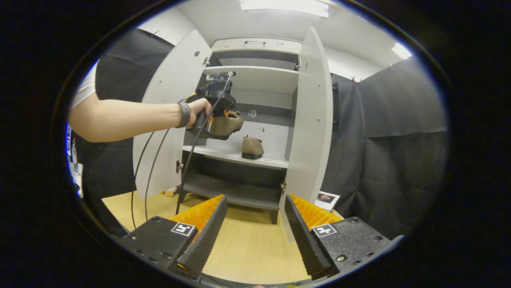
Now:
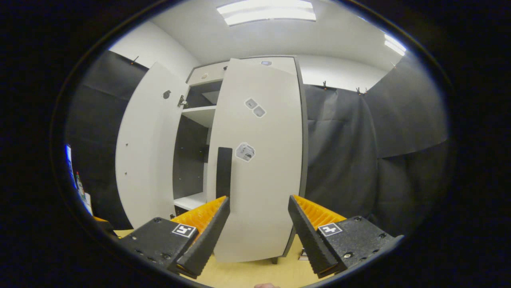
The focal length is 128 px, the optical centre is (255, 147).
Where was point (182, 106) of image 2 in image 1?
[205, 65]
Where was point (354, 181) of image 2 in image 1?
[341, 154]
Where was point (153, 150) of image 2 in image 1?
[178, 93]
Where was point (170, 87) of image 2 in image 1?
[200, 49]
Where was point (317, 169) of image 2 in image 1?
hidden
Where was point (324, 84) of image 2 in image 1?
hidden
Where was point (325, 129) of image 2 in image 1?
hidden
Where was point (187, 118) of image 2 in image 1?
[206, 76]
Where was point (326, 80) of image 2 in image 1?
hidden
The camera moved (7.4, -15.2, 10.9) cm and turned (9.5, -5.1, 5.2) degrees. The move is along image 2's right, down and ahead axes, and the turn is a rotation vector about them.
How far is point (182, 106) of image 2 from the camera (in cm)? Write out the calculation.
Same point in image 1: (205, 65)
Lens distortion: too large to triangulate
Depth ~ 46.2 cm
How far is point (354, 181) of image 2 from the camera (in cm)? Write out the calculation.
Same point in image 1: (341, 154)
Lens distortion: too large to triangulate
Depth ~ 74.3 cm
